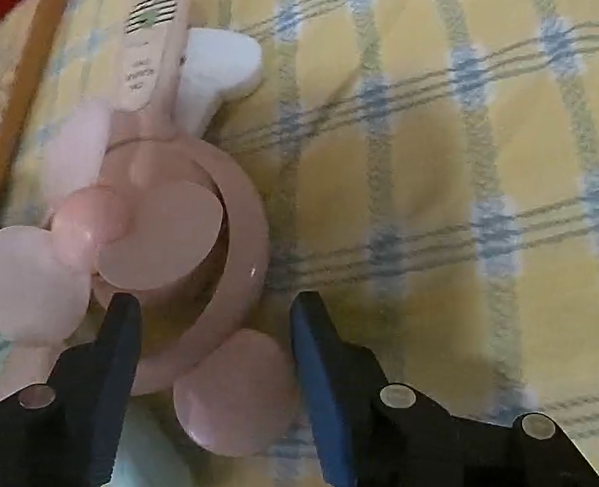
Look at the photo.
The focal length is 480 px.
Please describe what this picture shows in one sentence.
A pink plastic handheld fan with rounded blades lies on a yellow and blue checked cloth, with the dark fingers of a gripper at the bottom of the view.
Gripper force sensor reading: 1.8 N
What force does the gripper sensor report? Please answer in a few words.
1.8 N
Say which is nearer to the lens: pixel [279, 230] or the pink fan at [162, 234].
The pink fan at [162, 234], I think.
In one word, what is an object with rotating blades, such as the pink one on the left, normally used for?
Cooling
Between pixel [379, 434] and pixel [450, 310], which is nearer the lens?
That's pixel [379, 434].
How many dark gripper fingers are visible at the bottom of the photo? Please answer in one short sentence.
There are two dark gripper fingers visible.
